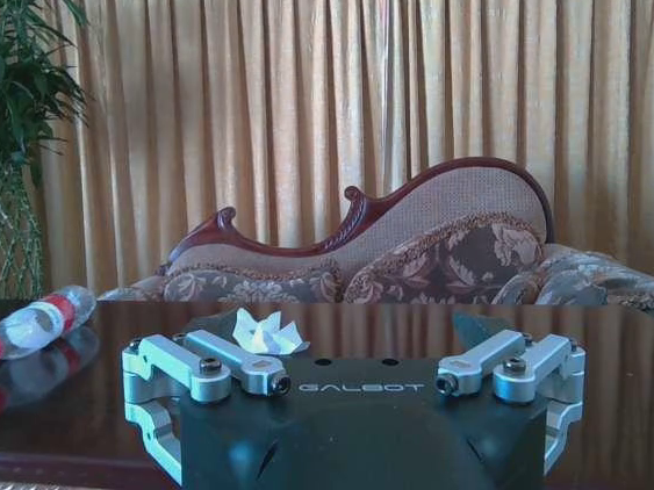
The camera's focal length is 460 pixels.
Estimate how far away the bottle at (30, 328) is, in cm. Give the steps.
Real size ≈ 5.7 cm
Edges: (21, 309), (40, 348)
Size in pixels = √((40 - 21)² + (348 - 309)²) = 43 px
Distance = focal length × real size / size in pixels = 460 × 5.7 / 43 = 61.0 cm
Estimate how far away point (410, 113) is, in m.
2.421
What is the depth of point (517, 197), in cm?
180.8
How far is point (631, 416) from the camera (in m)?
0.410
